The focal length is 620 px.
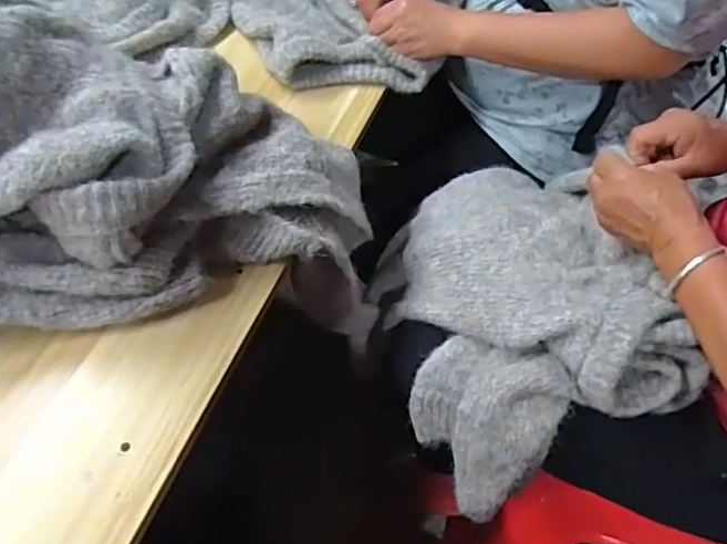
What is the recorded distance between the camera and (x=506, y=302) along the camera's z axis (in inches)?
22.99

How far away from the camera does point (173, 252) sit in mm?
511

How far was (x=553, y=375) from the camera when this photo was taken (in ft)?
1.797

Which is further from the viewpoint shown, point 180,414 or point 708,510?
point 708,510

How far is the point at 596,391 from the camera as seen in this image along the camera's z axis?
521 mm

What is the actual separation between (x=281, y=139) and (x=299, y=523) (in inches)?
25.94

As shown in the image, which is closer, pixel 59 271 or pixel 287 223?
pixel 59 271

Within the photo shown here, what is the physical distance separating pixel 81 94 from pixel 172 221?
12.3 cm

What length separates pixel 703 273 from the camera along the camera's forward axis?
19.58 inches

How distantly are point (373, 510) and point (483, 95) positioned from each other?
2.250ft

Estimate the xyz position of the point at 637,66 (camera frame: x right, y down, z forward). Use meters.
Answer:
(0.307, -0.231, 0.703)

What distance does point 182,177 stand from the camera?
49.1 centimetres

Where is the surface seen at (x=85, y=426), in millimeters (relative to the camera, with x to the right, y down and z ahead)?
(-201, 111, 449)

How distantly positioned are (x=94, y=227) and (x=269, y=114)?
0.216 metres

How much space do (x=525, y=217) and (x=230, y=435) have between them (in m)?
0.565

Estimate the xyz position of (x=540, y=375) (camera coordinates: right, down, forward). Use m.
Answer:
(0.152, 0.089, 0.544)

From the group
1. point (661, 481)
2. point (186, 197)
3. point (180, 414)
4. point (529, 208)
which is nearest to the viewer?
point (180, 414)

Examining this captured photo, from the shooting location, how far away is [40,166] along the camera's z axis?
1.448 ft

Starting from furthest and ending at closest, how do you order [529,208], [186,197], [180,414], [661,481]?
1. [529,208]
2. [661,481]
3. [186,197]
4. [180,414]

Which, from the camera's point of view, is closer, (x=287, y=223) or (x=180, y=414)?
(x=180, y=414)

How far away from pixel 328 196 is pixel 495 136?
1.168 feet

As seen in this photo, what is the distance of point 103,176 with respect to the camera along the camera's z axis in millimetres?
467

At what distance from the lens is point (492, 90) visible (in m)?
0.847
